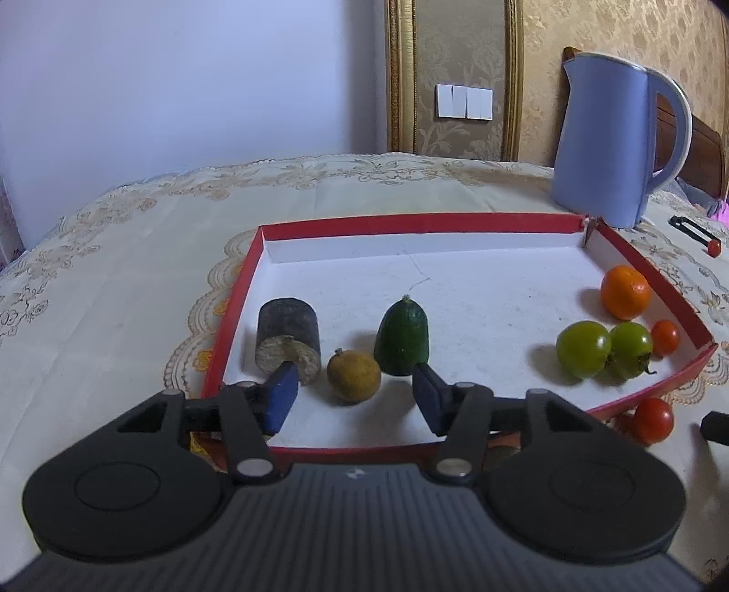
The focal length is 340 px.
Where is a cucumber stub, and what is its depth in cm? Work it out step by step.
Location: (401, 342)
Edge pixels: (401, 299), (401, 375)
Span in pixels = 375 - 299 = 76 px
True span: about 4.0 cm
Depth = focal length * true span / span in pixels = 340 * 4.0 / 76 = 17.9 cm
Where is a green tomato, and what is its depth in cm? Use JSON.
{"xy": [583, 344], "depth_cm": 15.1}
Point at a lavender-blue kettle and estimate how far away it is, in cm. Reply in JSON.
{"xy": [606, 153], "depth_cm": 31.1}
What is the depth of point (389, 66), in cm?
67.1
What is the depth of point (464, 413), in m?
0.08
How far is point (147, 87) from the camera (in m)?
0.63
